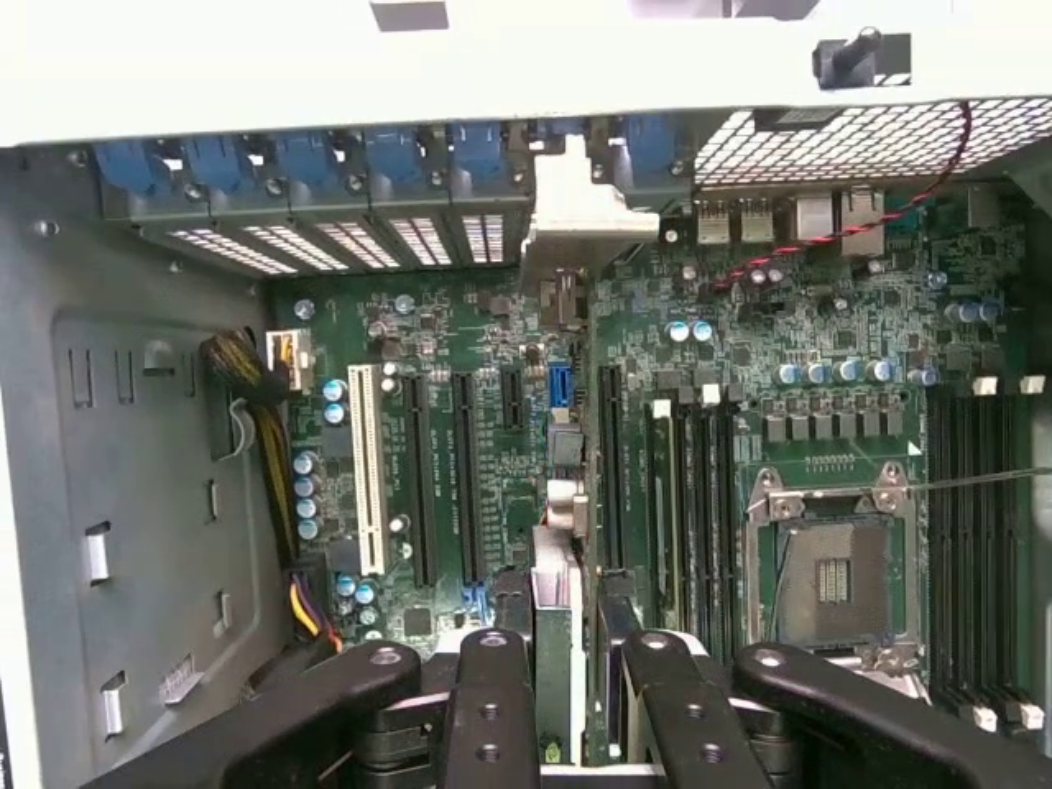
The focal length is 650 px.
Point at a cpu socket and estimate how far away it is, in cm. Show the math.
Location: (830, 567)
Opposite edges: (745, 560), (916, 553)
Apparent size = sqrt((916 - 745)**2 + (560 - 553)**2) = 171 px
True size ~ 7.7 cm
Depth = focal length * true size / apparent size = 650 * 7.7 / 171 = 29.3 cm
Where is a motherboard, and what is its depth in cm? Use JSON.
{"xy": [773, 329], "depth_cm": 27.6}
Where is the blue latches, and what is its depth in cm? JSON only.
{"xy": [313, 165], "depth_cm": 15.1}
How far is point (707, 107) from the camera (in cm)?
12.5
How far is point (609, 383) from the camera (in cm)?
26.7
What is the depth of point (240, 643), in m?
0.231
